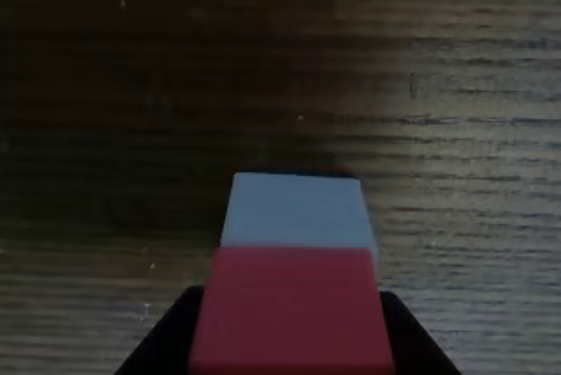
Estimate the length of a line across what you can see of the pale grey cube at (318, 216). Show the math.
Physical size ≈ 2.6 cm
Edge pixels: (227, 204), (370, 223)
Apparent size = √((370 − 227)² + (223 − 204)²) = 144 px
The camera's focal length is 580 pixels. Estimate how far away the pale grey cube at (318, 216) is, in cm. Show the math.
Depth = focal length × physical size / apparent size = 580 × 2.6 / 144 = 10.5 cm
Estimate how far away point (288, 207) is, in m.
0.107
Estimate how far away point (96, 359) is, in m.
0.133
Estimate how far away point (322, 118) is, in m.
0.115
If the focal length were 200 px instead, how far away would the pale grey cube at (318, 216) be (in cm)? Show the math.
Depth = focal length × physical size / apparent size = 200 × 2.6 / 144 = 3.6 cm
